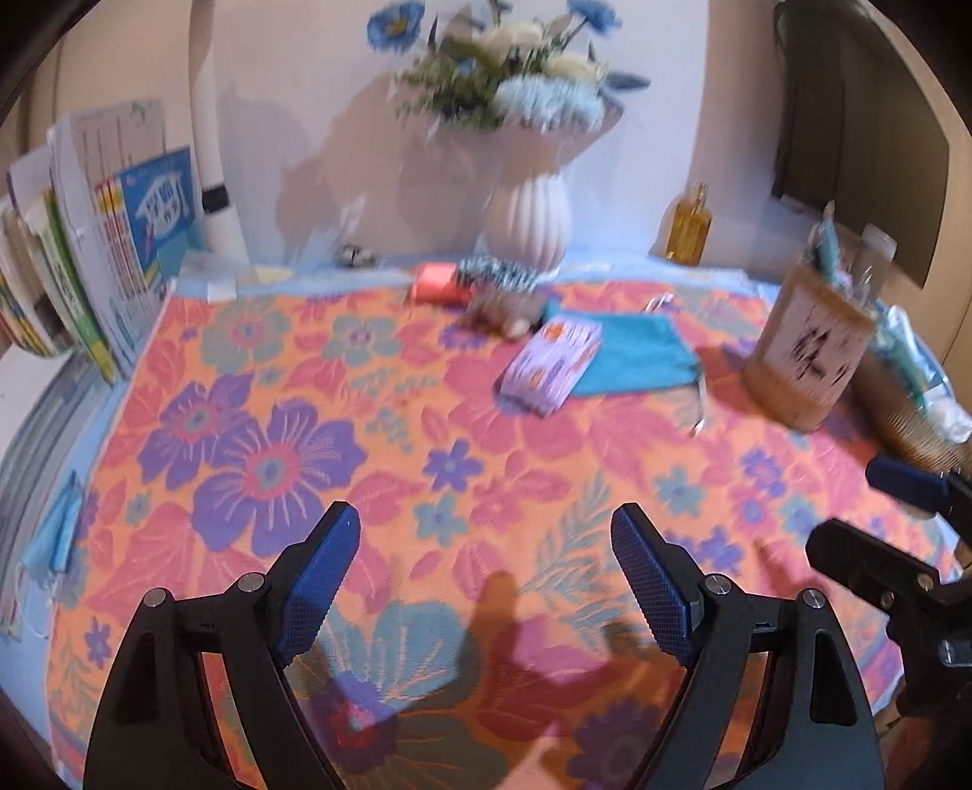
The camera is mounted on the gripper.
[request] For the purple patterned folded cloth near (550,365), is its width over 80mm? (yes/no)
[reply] No
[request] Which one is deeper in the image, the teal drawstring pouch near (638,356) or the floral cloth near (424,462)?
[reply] teal drawstring pouch
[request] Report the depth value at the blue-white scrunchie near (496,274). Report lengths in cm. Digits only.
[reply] 29.4
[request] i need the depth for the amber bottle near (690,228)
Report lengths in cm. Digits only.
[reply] 43.8
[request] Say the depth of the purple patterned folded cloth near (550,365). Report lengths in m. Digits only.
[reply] 0.235
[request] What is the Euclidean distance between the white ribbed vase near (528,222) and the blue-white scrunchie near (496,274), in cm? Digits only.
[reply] 8.3
